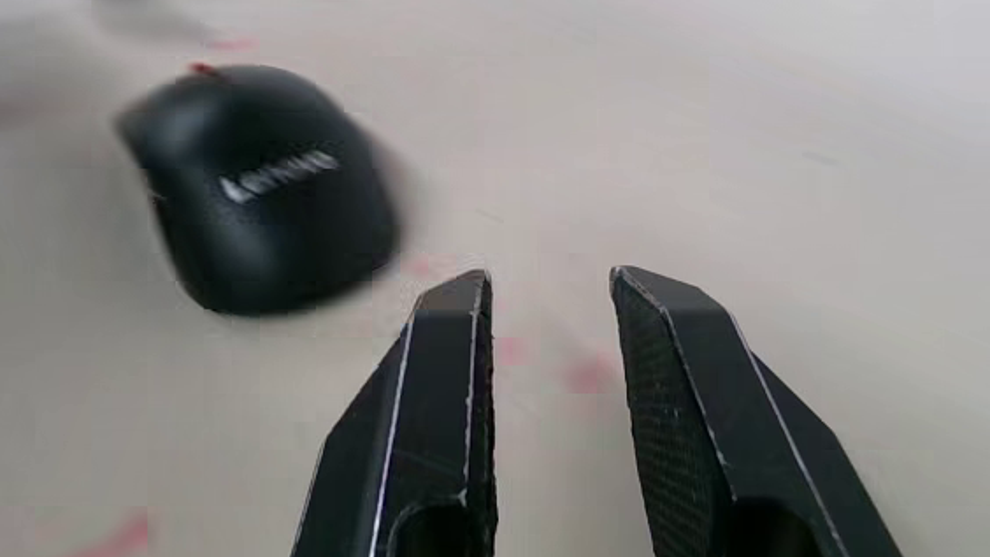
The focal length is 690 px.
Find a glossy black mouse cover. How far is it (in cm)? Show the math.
Location: (271, 201)
Endpoints: (159, 224), (366, 141)
Size in pixels = √((366 − 159)² + (224 − 141)²) = 223 px
Real size ≈ 5.9 cm
Depth = focal length × real size / size in pixels = 690 × 5.9 / 223 = 18.3 cm
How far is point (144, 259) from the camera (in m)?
0.191
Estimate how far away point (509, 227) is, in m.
0.191
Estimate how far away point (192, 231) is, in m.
0.171
